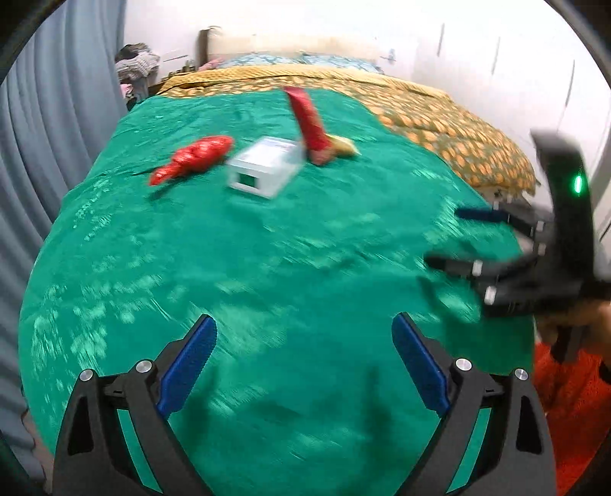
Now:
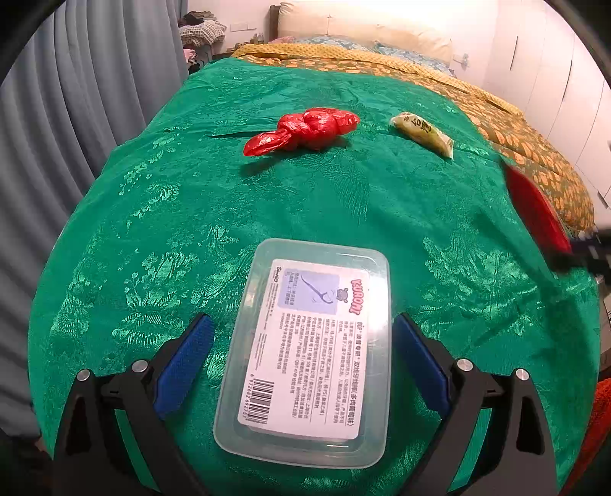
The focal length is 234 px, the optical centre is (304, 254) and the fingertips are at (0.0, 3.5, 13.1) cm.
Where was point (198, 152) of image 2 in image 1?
[124, 188]
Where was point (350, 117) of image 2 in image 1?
[226, 141]
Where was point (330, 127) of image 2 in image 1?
[208, 153]
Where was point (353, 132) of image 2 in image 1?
[232, 151]
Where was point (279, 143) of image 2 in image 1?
[172, 173]
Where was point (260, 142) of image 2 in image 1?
[158, 175]
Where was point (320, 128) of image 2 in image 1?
[201, 155]
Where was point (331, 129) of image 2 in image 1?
[210, 154]
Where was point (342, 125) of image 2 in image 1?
[220, 148]
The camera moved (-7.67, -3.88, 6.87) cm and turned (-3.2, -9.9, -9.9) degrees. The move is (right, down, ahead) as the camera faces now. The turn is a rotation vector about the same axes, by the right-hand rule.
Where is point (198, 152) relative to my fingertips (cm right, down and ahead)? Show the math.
Same point in image 1: (124, 188)
Lens distortion: too large to triangulate
Depth ≈ 20.9 cm
Right of the camera ≈ -11.1 cm
Down from the camera ≈ -10.7 cm
Offset = (right, down, depth) - fingertips = (-11.1, -10.7, 20.9) - (0.0, 3.5, 13.1) = (-11.1, -14.2, 7.8) cm
If I closed now, would that point be between the fingertips? no
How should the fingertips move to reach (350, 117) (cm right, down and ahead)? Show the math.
Same point in image 1: (226, 141)
Lens distortion: too large to triangulate
Depth ≈ 21.2 cm
Right of the camera ≈ 4.8 cm
Down from the camera ≈ -14.4 cm
Offset = (right, down, depth) - fingertips = (4.8, -14.4, 21.2) - (0.0, 3.5, 13.1) = (4.8, -17.9, 8.1) cm
If I closed now, would that point be between the fingertips? no
